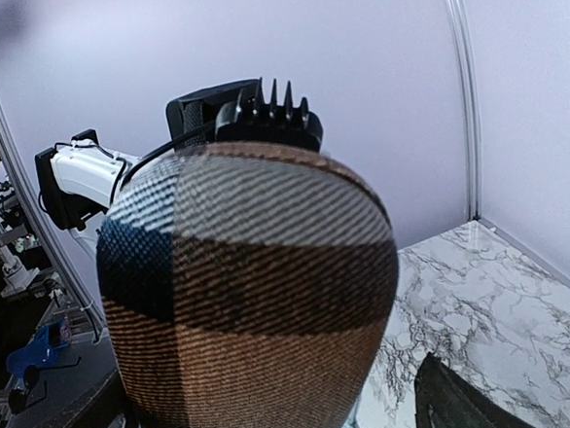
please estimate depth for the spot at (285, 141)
around 4.1 in

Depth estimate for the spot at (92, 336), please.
around 28.0 in

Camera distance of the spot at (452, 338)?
around 19.3 in

